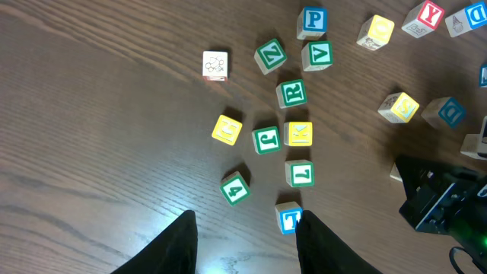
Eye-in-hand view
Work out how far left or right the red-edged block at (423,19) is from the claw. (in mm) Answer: right: 233
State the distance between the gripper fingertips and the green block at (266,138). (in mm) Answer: 219
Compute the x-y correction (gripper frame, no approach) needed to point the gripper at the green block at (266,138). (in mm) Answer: right: 27, down: 65
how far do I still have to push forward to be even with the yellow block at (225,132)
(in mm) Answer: 207
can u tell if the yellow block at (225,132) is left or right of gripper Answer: left
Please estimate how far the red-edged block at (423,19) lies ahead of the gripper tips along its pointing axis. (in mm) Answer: 285
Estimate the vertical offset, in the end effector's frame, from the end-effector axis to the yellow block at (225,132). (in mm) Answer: down: 57
